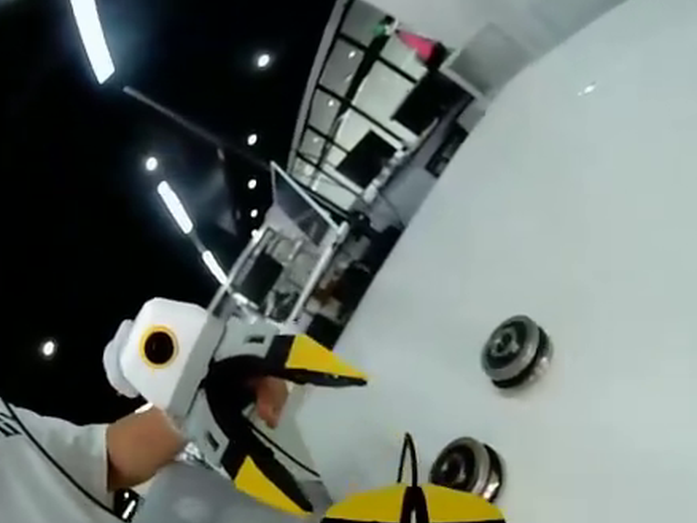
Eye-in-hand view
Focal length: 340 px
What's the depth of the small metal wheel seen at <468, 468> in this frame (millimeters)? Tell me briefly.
Measured from the camera, the small metal wheel seen at <468, 468> is 137 mm away.
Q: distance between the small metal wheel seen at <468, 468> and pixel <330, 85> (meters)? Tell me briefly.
From the small metal wheel seen at <468, 468> to pixel <330, 85> it is 4.41 m.
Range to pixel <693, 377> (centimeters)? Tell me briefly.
Pixel <693, 377> sits 7 cm from the camera.
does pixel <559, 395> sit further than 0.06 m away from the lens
Yes
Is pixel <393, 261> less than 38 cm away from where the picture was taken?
No
